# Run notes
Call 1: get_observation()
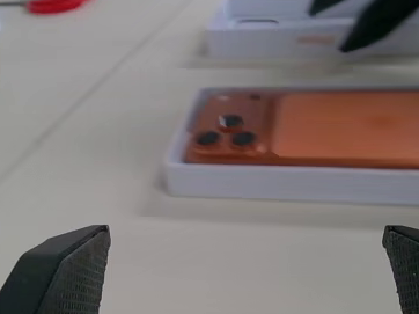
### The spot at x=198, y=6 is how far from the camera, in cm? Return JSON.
{"value_cm": 52.1}

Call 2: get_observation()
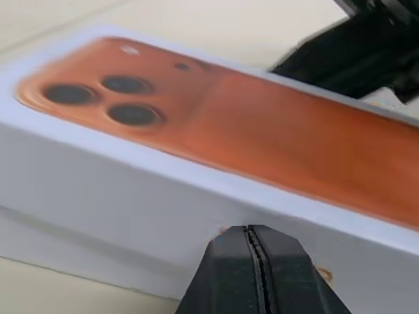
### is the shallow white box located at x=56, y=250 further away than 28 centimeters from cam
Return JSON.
{"value": false}

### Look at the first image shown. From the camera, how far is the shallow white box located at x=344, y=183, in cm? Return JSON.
{"value_cm": 22.3}

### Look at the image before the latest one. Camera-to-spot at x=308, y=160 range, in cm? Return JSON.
{"value_cm": 23.0}

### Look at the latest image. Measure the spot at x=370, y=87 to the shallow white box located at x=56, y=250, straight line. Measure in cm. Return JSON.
{"value_cm": 14.3}

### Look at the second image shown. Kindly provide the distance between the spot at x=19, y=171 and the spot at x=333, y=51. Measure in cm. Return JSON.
{"value_cm": 13.8}

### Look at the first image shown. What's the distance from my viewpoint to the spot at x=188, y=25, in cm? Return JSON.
{"value_cm": 47.4}

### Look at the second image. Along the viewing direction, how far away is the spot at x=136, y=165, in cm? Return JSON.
{"value_cm": 10.2}

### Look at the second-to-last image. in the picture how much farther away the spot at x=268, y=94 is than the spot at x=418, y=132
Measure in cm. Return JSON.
{"value_cm": 5.0}

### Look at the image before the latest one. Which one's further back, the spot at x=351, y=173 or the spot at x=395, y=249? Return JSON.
{"value": "spot at x=351, y=173"}

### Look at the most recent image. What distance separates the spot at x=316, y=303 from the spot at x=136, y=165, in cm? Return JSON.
{"value_cm": 5.2}

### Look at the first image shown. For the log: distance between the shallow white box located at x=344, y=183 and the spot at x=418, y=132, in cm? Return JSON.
{"value_cm": 5.1}

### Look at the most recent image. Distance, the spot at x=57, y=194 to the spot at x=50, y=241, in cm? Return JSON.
{"value_cm": 2.1}

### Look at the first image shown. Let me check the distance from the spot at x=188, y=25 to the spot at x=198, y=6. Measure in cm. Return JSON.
{"value_cm": 5.9}

